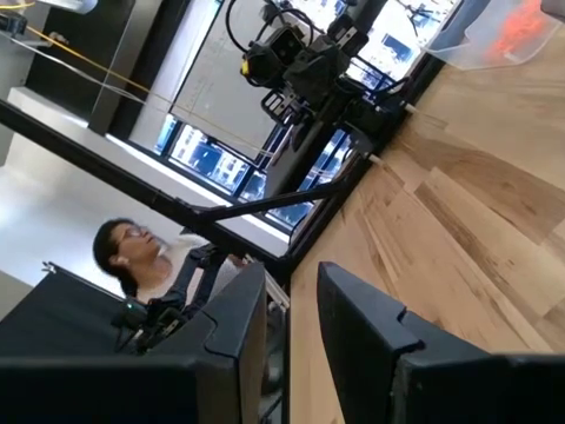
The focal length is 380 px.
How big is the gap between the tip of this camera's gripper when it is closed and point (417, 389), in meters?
0.058

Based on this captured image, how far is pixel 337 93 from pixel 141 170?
3.205m

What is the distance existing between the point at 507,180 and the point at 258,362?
0.367 m

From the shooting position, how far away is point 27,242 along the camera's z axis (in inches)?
99.64

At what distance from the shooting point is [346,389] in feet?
0.271

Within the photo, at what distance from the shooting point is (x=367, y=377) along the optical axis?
71mm

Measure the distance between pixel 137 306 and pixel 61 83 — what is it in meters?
3.408

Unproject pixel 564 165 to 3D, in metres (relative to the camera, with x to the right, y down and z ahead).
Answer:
(0.229, -0.038, 0.322)

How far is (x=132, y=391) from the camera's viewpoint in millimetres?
34

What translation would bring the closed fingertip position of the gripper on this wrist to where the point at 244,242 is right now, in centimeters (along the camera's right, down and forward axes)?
(-8.8, 4.7, 71.8)

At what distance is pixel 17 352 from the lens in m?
1.760

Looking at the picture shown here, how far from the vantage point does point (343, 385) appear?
85 mm

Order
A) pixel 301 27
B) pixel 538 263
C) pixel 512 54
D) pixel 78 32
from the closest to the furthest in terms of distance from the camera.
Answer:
pixel 538 263, pixel 512 54, pixel 301 27, pixel 78 32

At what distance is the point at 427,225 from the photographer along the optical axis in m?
0.458

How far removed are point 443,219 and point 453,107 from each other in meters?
0.209

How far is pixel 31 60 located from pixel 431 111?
400.7 cm

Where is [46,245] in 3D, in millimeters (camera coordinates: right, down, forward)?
(-1672, 237, 2589)

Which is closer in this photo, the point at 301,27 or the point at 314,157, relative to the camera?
the point at 301,27

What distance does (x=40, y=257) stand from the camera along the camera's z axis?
2.462 meters

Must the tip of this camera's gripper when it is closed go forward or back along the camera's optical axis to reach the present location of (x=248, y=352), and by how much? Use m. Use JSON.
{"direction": "back", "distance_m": 0.040}

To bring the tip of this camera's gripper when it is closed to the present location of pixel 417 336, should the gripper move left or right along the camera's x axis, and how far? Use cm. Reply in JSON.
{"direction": "right", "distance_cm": 1.9}

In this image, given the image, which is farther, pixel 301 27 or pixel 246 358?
pixel 301 27

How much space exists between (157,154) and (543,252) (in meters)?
3.675

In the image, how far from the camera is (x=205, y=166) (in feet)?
12.119

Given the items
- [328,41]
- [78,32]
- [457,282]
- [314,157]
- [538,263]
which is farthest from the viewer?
[78,32]

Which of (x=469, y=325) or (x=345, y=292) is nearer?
(x=345, y=292)

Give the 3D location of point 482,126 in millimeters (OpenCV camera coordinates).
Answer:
(236, -101, 465)
